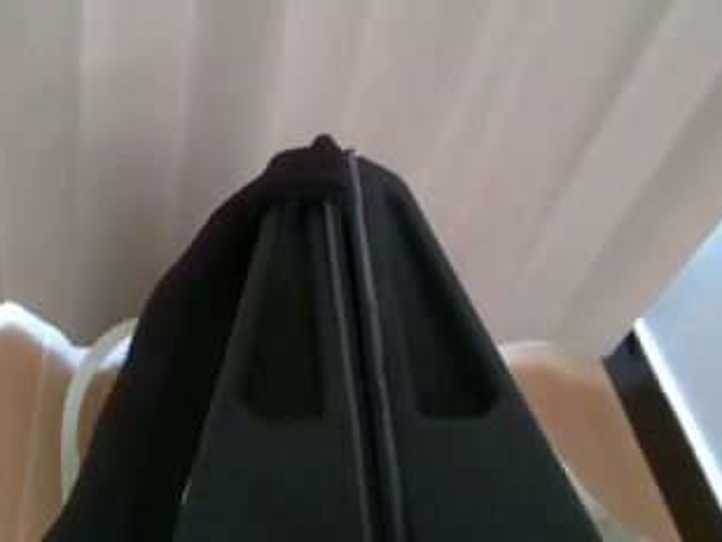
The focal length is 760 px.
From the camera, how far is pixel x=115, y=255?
Roughly 88.3 centimetres.
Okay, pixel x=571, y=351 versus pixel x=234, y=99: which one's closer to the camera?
Pixel x=234, y=99 is closer.
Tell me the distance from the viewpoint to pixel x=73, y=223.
About 82.2 centimetres.
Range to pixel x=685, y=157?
Its depth is about 91.9 centimetres.
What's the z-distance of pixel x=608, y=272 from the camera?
I'd estimate 106.2 centimetres.
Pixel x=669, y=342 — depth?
Depth: 111.6 centimetres.
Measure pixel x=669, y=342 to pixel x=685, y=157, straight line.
30.9 centimetres
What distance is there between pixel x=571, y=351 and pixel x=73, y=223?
I get 75.4 centimetres.
